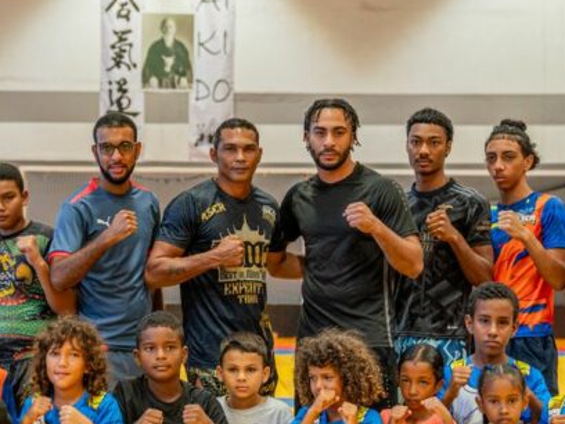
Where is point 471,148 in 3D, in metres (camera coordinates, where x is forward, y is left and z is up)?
(17.84, -3.12, 1.02)

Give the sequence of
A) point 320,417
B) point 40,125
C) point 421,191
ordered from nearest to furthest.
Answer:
point 320,417 → point 421,191 → point 40,125

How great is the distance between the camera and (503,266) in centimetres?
562

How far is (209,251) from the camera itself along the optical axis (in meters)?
5.07

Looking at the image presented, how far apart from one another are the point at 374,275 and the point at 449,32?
1331 centimetres

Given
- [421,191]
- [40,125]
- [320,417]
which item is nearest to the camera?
[320,417]

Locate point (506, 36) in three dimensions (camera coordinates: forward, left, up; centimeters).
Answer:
(1809, -370, 289)

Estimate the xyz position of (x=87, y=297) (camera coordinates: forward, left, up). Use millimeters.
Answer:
(5393, 1010, -442)

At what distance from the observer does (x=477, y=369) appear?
502 centimetres

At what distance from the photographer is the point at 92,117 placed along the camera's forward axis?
17.5 meters

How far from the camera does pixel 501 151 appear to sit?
5.61 meters

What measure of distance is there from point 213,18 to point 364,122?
9.94ft

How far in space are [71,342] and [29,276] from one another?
0.96 m

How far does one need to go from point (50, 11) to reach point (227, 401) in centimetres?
1373

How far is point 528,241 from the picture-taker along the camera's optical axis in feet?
17.6

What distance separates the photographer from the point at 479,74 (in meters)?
18.0

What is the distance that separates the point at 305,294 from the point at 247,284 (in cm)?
32

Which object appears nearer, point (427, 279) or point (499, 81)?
point (427, 279)

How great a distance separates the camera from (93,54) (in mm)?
17529

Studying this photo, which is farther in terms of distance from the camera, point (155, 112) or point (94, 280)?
point (155, 112)

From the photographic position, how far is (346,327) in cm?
520

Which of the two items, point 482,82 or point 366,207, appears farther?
point 482,82

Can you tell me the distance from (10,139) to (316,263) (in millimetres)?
12971
